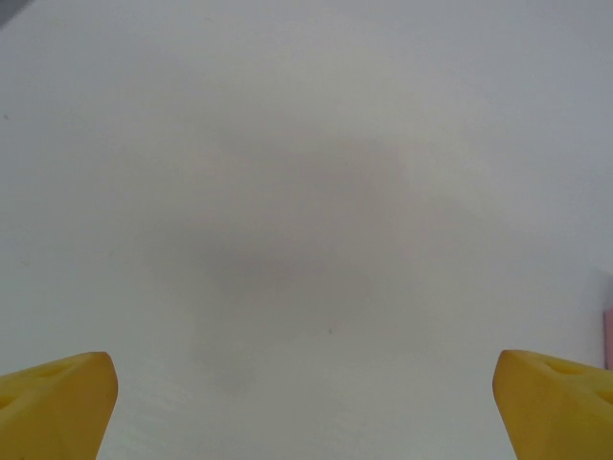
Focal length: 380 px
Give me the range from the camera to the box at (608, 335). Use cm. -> Estimated at 25.1 cm.
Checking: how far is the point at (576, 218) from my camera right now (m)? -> It's 0.285 m away.
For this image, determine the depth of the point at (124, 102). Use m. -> It's roughly 0.252 m from the lens.
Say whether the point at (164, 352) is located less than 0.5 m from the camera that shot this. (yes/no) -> Yes
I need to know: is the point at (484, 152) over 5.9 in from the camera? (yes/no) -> Yes
